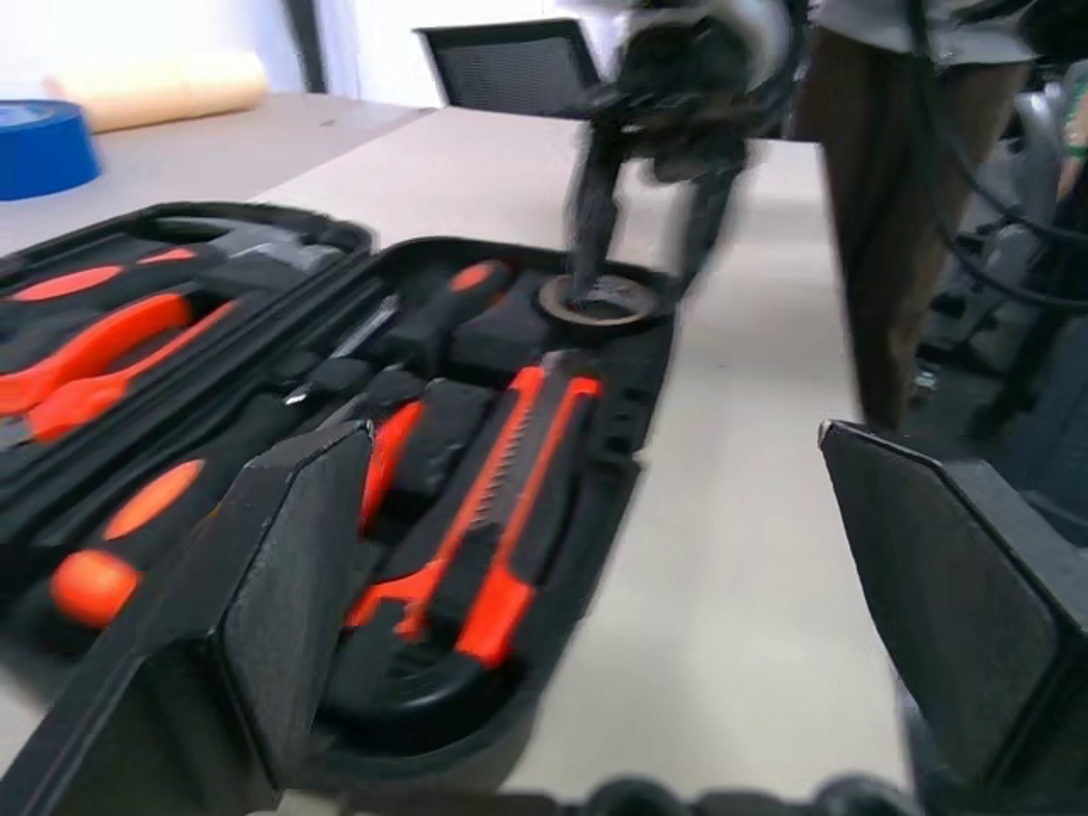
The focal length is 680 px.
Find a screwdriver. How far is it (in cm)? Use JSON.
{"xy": [96, 578], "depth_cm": 16.3}
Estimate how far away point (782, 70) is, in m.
0.242
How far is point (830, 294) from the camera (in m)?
0.352
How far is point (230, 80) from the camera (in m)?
0.659
